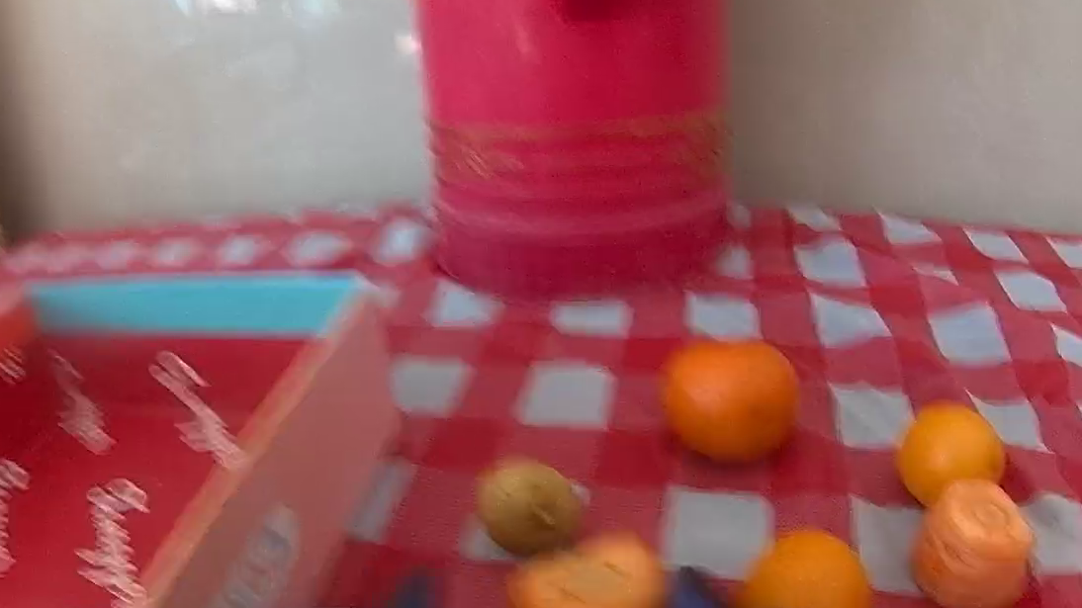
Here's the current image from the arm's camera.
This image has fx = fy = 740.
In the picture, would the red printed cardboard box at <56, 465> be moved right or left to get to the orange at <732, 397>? right
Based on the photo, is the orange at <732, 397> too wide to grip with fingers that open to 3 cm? yep
